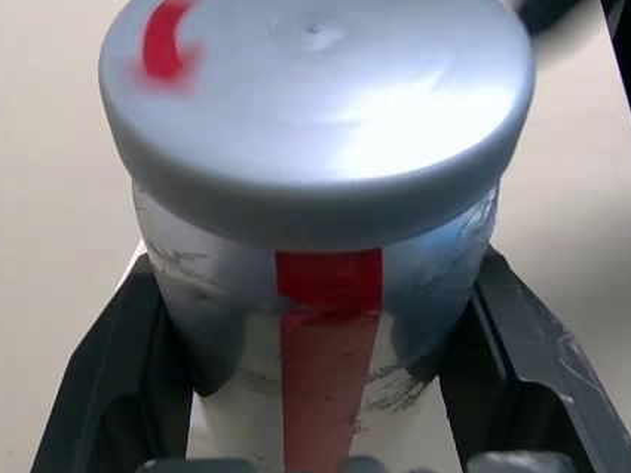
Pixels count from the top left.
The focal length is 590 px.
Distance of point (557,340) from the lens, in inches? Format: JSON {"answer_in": 3.5}
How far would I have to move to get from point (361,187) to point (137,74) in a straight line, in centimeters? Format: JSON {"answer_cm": 3.1}
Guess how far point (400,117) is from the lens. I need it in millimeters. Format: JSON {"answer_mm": 65}
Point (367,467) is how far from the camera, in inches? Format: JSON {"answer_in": 2.6}
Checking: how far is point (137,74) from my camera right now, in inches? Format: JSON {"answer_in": 2.7}
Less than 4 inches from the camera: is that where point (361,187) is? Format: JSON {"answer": true}
